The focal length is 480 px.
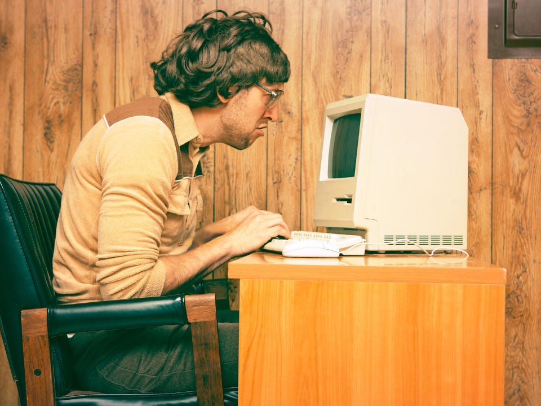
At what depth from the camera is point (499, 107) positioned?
1901mm

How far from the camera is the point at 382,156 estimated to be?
3.99ft

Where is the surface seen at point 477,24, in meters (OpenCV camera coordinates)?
(0.82, -0.71, 1.90)

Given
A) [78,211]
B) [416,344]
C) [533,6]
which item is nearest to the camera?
[416,344]

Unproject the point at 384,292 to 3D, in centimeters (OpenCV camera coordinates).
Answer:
(21, 17, 89)

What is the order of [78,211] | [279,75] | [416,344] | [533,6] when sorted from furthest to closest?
[533,6] > [279,75] > [78,211] > [416,344]

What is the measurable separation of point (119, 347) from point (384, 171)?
0.75 metres

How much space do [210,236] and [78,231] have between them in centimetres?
51

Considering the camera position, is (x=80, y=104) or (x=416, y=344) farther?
(x=80, y=104)

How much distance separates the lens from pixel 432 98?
1908 mm

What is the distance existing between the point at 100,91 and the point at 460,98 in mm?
1447

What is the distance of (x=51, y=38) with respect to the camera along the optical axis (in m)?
1.96

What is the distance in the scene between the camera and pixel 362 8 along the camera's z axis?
191 centimetres

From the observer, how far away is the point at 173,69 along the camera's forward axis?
1.32 m

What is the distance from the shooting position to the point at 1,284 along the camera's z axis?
97 cm

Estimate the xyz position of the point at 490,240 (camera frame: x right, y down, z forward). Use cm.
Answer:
(87, 15, 190)

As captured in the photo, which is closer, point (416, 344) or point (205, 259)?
point (416, 344)

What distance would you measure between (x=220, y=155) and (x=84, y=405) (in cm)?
117

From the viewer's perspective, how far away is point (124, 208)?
977mm

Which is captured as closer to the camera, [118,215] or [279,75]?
[118,215]

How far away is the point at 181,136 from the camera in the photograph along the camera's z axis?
4.05 feet

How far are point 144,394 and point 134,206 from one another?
38 centimetres

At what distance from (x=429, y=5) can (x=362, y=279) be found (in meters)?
1.45
